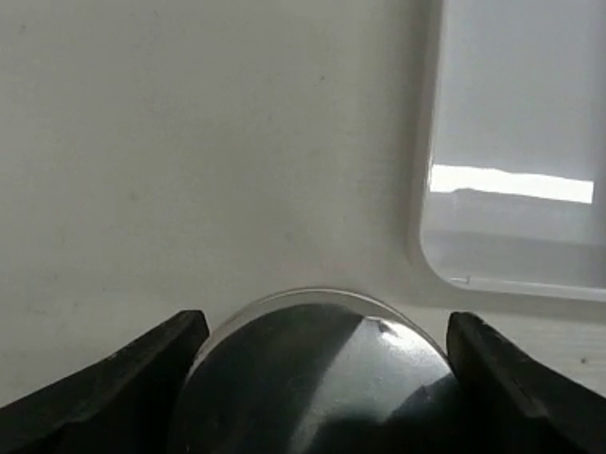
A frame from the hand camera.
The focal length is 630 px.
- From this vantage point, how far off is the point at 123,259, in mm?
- Approx. 268mm
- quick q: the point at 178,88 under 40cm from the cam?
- Yes
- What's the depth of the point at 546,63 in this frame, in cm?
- Approx. 26.4cm
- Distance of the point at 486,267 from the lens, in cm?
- Approx. 25.6cm
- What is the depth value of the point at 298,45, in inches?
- Approx. 10.7in
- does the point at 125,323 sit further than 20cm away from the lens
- Yes
